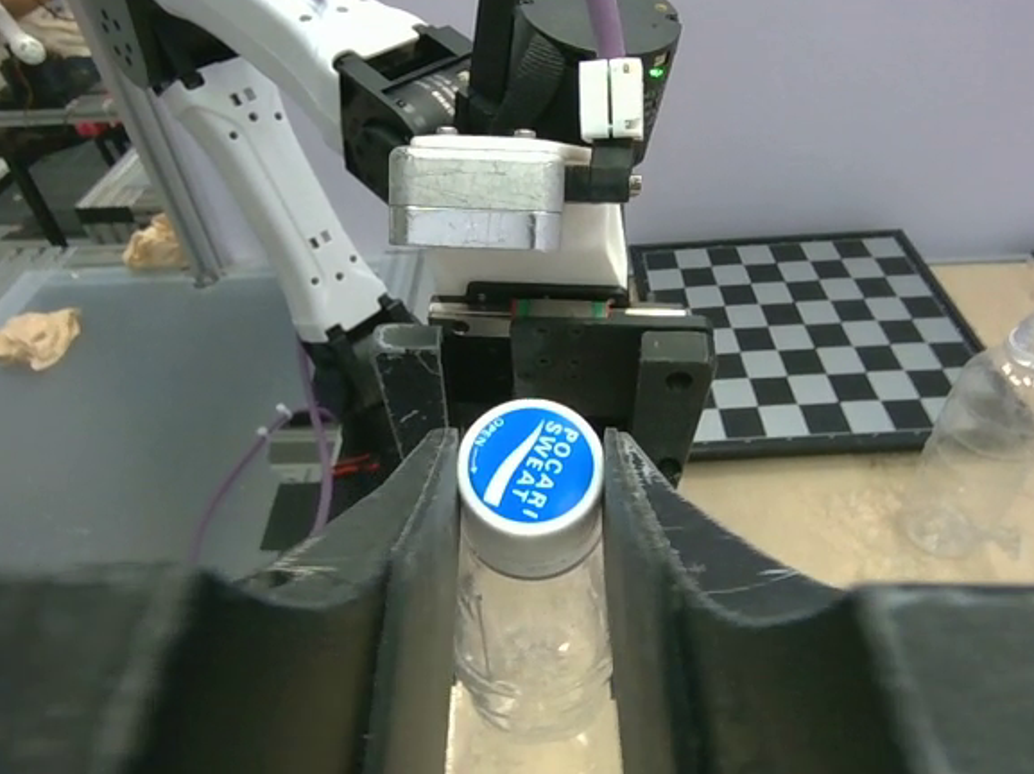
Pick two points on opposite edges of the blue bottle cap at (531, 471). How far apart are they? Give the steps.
Real span ≈ 3.4 cm
Endpoints: (531, 400), (531, 574)
Apparent span = 574 − 400 = 174 px
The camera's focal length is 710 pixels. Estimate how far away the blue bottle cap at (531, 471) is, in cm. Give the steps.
Depth = focal length × real span ÷ apparent span = 710 × 3.4 ÷ 174 = 13.9 cm
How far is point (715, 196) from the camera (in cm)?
79.2
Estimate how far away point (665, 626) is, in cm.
6.5
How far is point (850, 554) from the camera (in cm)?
53.2
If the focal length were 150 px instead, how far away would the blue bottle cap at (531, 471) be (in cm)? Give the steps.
Depth = focal length × real span ÷ apparent span = 150 × 3.4 ÷ 174 = 2.9 cm
